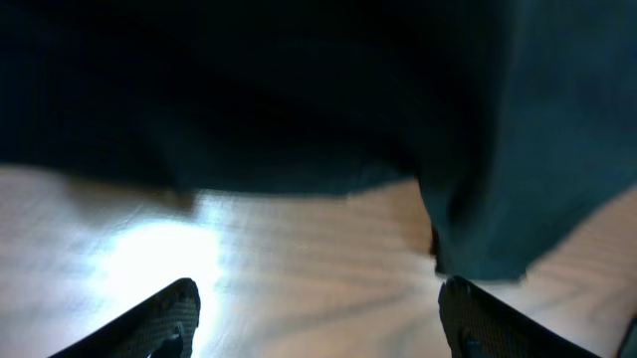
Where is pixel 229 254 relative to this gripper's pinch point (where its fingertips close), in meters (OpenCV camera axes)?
(-0.034, -0.005, 0.028)

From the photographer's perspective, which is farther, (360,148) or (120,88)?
(360,148)

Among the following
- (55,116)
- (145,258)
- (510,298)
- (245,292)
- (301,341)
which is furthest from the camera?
(510,298)

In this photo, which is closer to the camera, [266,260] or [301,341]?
[266,260]

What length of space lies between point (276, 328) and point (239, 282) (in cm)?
3.6

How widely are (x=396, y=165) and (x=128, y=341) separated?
106 millimetres

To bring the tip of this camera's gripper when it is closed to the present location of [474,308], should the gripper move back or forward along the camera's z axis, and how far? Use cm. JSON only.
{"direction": "back", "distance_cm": 2.0}

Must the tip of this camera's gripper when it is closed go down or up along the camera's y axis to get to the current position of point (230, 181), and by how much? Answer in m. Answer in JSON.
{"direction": "up", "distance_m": 0.033}

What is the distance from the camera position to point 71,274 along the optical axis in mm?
104

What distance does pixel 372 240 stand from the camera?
150 mm

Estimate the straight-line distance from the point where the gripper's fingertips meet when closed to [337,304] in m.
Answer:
0.071

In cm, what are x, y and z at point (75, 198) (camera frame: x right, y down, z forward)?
(-7.3, 0.6, 9.5)

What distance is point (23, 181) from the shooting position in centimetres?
8.9

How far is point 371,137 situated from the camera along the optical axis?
4.91 inches

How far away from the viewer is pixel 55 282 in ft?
0.340

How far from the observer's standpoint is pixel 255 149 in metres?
0.110

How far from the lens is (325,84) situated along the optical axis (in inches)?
4.30

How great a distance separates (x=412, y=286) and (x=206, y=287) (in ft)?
0.357

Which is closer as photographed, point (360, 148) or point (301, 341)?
point (360, 148)

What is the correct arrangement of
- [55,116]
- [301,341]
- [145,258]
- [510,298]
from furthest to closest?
[510,298] → [301,341] → [145,258] → [55,116]

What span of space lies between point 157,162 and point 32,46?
0.040 metres

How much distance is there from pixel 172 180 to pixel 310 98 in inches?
2.06

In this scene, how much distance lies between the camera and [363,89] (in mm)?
115

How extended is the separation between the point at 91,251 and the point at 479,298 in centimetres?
11.5

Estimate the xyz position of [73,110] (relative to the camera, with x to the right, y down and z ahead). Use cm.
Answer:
(-6.7, -1.9, 8.6)

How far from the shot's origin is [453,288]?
8.7cm

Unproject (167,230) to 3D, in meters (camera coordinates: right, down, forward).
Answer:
(-0.052, 0.017, 0.110)
